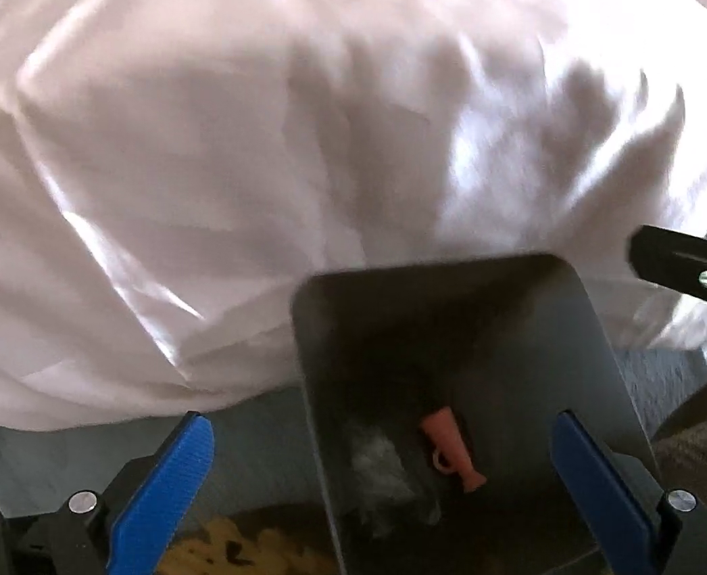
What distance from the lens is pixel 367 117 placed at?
0.136 m

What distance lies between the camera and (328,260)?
22.0cm

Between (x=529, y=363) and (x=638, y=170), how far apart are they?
12.3 cm

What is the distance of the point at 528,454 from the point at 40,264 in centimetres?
26.2

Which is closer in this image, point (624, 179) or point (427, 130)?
point (427, 130)

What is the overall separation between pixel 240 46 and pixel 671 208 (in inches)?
9.33

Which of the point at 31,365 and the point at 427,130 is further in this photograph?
the point at 31,365

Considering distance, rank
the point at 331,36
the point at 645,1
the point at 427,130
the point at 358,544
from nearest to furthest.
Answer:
1. the point at 331,36
2. the point at 427,130
3. the point at 358,544
4. the point at 645,1

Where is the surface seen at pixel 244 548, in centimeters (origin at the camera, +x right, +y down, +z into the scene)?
(-9.1, 20.5, 27.7)

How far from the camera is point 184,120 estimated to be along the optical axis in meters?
0.125

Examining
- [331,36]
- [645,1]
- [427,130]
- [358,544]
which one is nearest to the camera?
[331,36]

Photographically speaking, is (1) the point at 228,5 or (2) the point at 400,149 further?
(2) the point at 400,149

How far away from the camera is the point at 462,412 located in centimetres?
20.3

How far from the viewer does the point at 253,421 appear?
400 mm

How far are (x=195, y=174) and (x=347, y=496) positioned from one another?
0.505 ft

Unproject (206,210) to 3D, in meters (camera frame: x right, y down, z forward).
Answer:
(-0.061, -0.032, 0.164)

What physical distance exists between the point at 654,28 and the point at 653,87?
0.083m

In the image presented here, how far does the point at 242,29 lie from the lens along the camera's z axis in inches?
4.31

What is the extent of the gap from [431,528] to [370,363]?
90 millimetres

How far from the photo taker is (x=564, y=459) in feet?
0.304

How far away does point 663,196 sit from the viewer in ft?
0.597

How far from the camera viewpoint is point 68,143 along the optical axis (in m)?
0.118

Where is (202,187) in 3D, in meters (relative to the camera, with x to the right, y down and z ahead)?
(-0.059, -0.039, 0.152)
